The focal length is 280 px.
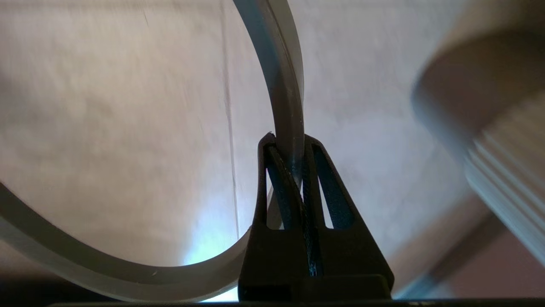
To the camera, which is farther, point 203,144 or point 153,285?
point 203,144

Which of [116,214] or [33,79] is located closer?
[33,79]

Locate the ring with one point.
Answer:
(281,85)

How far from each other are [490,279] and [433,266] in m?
0.164

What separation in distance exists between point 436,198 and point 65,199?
62.2 centimetres

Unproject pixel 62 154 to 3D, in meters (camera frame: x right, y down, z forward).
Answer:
(-0.221, 0.000, 0.286)

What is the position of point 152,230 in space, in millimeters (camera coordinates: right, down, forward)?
(-180, 114, 410)

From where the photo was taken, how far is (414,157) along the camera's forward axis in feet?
1.425

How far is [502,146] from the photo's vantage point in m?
0.213

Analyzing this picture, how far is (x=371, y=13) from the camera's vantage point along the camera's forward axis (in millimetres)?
254

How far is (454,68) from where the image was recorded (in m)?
0.263

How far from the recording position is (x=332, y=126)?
1.133 ft

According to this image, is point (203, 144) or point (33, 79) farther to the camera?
point (203, 144)

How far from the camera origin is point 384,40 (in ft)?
0.907

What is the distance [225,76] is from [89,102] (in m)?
0.128

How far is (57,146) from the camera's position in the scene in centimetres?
27.8

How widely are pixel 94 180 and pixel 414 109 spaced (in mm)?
392

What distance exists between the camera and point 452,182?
0.518 meters
